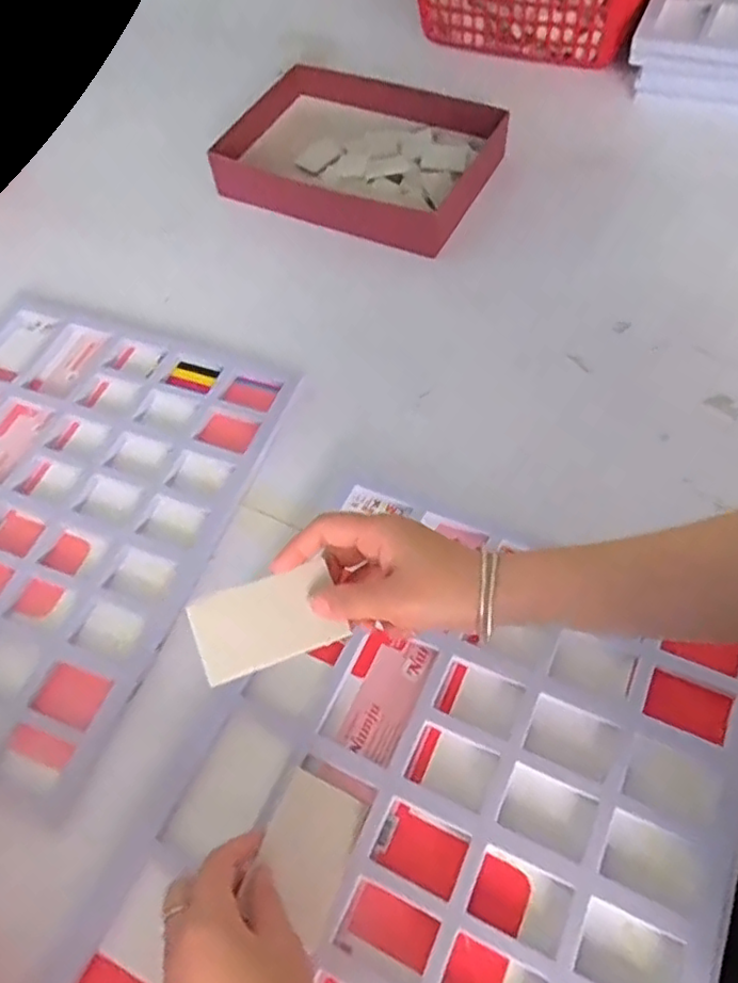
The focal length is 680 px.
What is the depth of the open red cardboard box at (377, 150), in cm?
81.1
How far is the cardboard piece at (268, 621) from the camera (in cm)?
40.7
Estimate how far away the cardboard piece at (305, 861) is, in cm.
42.5
